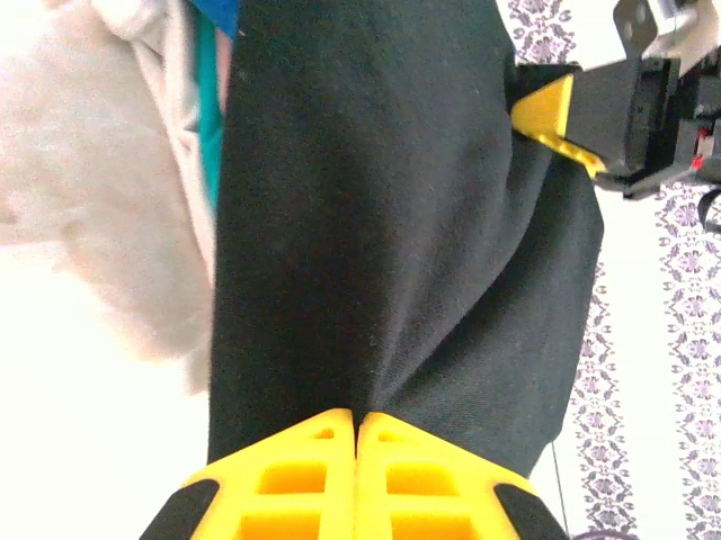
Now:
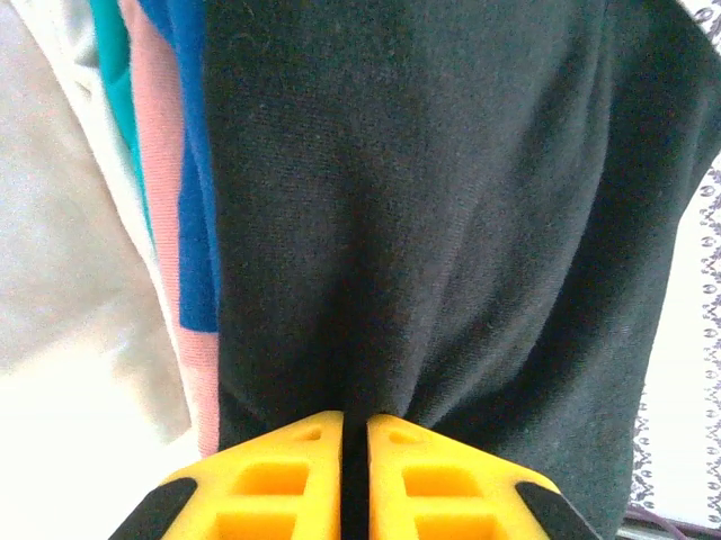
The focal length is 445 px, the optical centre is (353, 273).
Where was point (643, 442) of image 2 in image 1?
[622, 474]
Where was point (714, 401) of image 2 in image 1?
[682, 432]
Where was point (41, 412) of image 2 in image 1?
[152, 386]
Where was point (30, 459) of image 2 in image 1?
[146, 416]
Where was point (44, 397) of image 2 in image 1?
[154, 376]
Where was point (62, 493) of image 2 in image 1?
[162, 442]
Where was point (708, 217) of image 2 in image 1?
[663, 265]
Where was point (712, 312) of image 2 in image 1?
[674, 349]
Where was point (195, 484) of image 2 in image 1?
on the gripper
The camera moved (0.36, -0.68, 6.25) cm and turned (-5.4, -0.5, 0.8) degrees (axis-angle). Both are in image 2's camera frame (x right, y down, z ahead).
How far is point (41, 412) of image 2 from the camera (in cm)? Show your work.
Match in image 1: (152, 386)
Lens distortion: small
With the camera's turn undone = (152, 386) rotated by (5.4, 0.5, -0.8) degrees = (162, 345)
Disparity in x = 162 - 41 = 121 px
Pixels from centre = 162 - 353 = -191 px
Depth = (focal length * move right - pixels from centre * move ahead) / disparity = (445 * 0.36 - (-191) * 6.25) / 121 = (160.2 - (-1193.75)) / 121 = 1353.95 / 121 = 11.2 cm
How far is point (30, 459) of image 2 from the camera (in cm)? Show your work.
Match in image 1: (146, 416)
Lens distortion: small
With the camera's turn undone = (146, 416) rotated by (5.4, 0.5, -0.8) degrees = (158, 373)
Disparity in x = 158 - 30 = 128 px
Pixels from centre = 158 - 353 = -195 px
Depth = (focal length * move right - pixels from centre * move ahead) / disparity = (445 * 0.36 - (-195) * 6.25) / 128 = (160.2 - (-1218.75)) / 128 = 1378.95 / 128 = 10.8 cm
